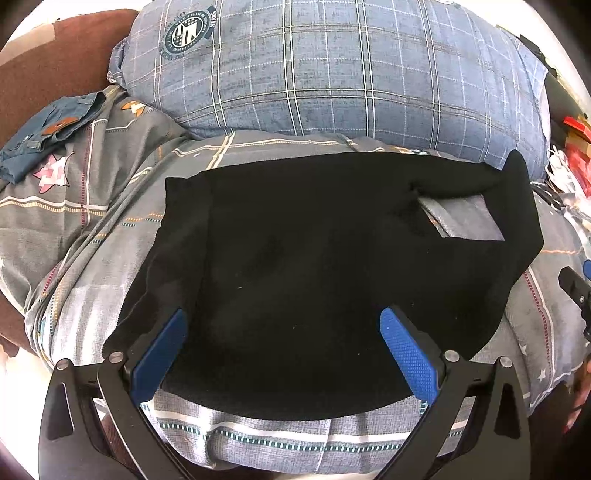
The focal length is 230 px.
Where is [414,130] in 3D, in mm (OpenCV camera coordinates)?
(281, -244, 393)

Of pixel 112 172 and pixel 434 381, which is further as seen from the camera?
pixel 112 172

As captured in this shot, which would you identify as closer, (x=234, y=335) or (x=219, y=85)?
(x=234, y=335)

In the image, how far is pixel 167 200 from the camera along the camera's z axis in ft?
0.834

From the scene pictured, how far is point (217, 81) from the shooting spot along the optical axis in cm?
38.2

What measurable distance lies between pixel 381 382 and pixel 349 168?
0.743 ft

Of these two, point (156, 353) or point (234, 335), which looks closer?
point (156, 353)

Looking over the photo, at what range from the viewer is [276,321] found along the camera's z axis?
15.8cm

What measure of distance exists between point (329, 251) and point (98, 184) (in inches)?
14.20

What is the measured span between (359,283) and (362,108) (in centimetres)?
38.6

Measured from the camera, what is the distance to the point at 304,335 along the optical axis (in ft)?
0.493

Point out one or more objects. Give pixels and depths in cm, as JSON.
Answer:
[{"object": "black soft-fabric pants", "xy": [314, 280], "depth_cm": 17.8}]

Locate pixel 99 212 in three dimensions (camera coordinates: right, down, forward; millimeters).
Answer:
(-280, -44, 257)

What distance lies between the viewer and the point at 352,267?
0.182 metres

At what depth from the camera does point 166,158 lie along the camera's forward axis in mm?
355

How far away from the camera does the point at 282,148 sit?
0.349 m

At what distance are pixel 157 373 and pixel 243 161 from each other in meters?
0.311

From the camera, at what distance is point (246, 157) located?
336mm
